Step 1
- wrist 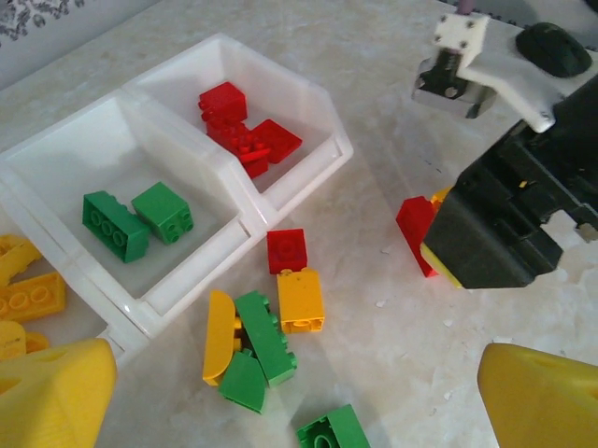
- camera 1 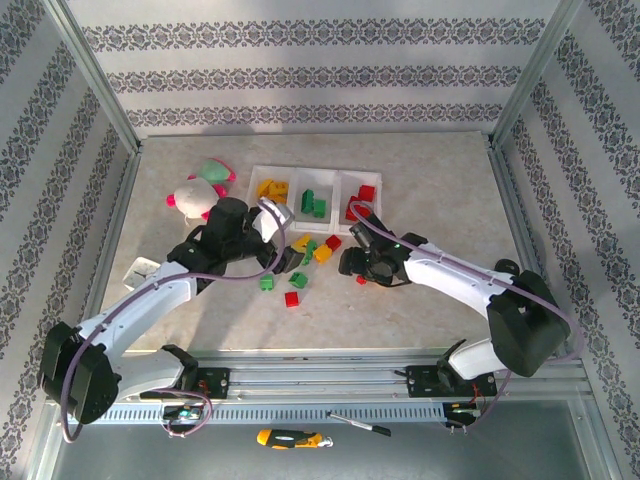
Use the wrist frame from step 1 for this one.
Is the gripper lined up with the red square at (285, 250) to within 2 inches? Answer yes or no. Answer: No
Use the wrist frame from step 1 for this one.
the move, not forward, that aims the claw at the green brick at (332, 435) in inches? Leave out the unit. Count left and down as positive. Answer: (-0.9, +5.9)
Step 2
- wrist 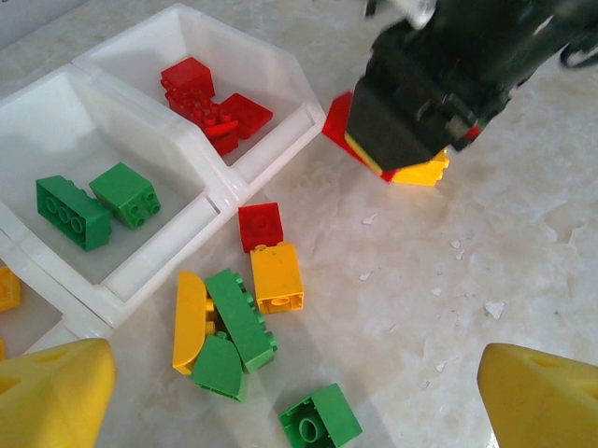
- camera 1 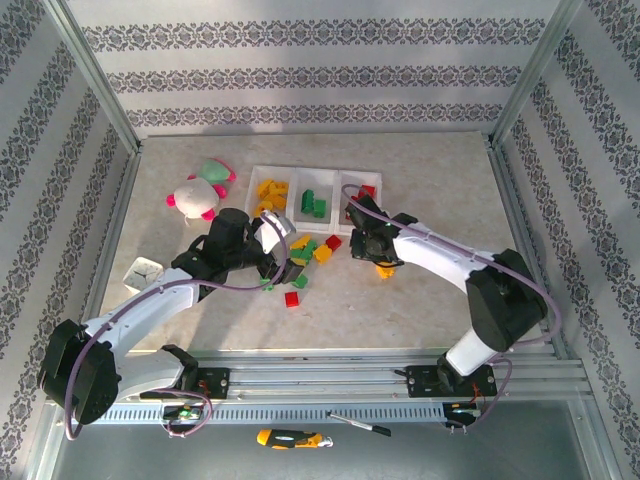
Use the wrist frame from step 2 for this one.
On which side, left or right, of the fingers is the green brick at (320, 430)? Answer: right
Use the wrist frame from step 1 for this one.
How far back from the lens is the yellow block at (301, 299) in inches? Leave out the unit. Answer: 10.7
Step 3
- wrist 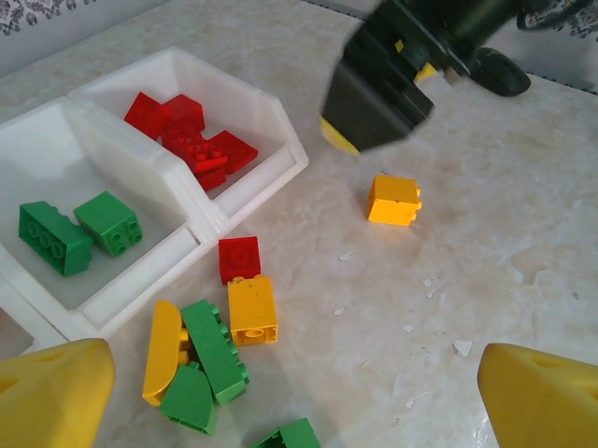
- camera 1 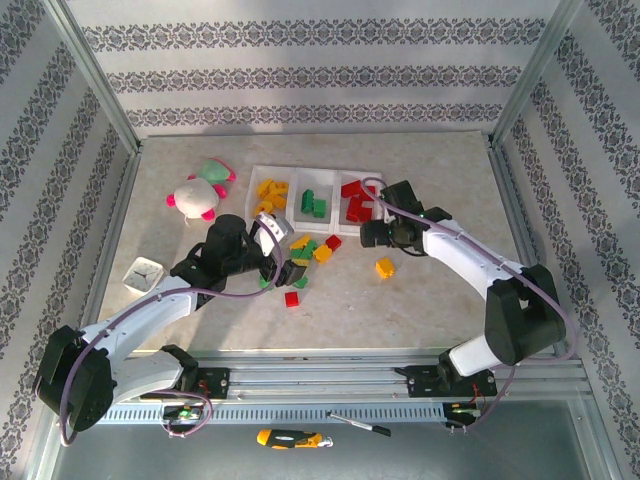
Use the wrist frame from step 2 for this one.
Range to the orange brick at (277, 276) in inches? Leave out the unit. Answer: 9.9
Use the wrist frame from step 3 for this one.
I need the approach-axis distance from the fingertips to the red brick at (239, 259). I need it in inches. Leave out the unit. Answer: 7.1
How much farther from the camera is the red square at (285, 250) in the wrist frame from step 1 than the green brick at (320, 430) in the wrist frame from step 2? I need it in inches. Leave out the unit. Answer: 3.9
